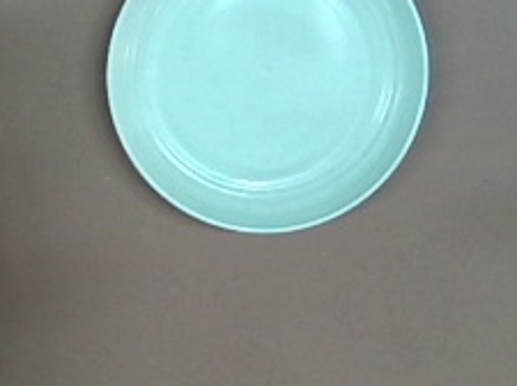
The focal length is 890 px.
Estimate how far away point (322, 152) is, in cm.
57.1
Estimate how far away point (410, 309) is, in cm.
59.3
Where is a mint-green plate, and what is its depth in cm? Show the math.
Pixel: (265, 70)
Opposite edges: (106, 73), (428, 73)
Size in the image = 428 - 106 = 322 px
True size ≈ 19.9 cm
Distance = focal length · true size / size in the image = 890 · 19.9 / 322 = 55.0 cm
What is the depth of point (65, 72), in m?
0.574
